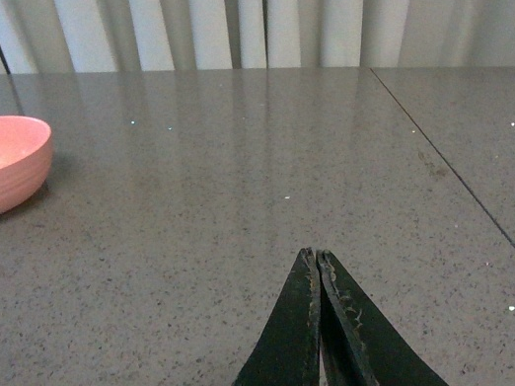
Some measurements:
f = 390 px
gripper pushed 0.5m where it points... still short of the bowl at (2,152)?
Nope
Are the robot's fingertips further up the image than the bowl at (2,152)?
Nope
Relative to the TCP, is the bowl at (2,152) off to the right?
Nope
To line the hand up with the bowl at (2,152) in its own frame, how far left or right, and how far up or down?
Left 0.274m; down 0.110m
